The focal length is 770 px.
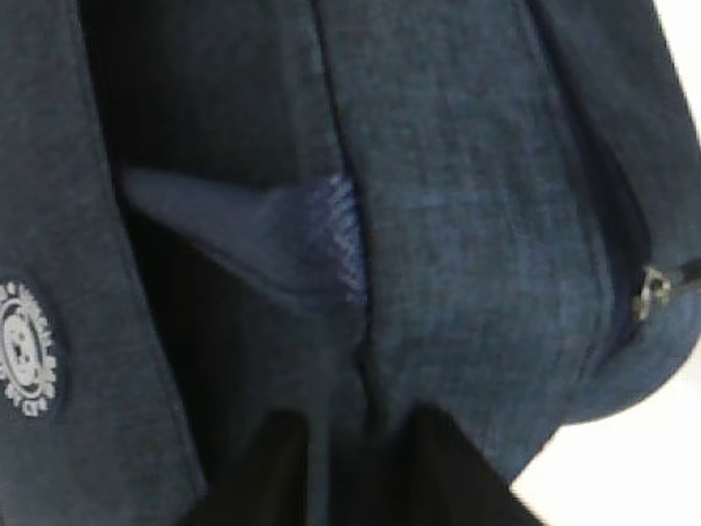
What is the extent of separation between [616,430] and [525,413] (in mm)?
348

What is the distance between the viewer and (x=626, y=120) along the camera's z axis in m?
0.140

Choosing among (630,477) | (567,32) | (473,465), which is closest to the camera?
(473,465)

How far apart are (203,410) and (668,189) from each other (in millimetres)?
93

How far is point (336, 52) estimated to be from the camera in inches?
4.27

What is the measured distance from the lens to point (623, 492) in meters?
0.432

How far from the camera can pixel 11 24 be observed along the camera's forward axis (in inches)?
6.35

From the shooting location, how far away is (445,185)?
111 millimetres

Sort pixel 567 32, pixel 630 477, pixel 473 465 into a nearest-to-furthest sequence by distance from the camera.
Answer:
pixel 473 465 < pixel 567 32 < pixel 630 477

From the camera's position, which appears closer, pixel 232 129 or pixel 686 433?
pixel 232 129

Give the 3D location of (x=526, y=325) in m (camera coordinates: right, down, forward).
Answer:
(0.026, 0.009, 0.115)

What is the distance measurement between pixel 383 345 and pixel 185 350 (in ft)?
0.163

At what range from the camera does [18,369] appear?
181 mm

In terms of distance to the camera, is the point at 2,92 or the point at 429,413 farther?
the point at 2,92

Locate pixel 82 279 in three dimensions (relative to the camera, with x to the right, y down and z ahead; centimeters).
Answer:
(-5.3, 0.3, 15.3)

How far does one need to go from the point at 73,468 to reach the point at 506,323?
0.108 meters

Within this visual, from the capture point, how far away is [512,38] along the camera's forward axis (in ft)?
0.422

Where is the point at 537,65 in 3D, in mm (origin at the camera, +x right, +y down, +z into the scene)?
(31, -33, 131)

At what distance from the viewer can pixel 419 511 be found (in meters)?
0.108

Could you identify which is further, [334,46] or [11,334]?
[11,334]

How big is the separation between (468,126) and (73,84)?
77 millimetres

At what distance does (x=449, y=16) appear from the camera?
0.120 metres
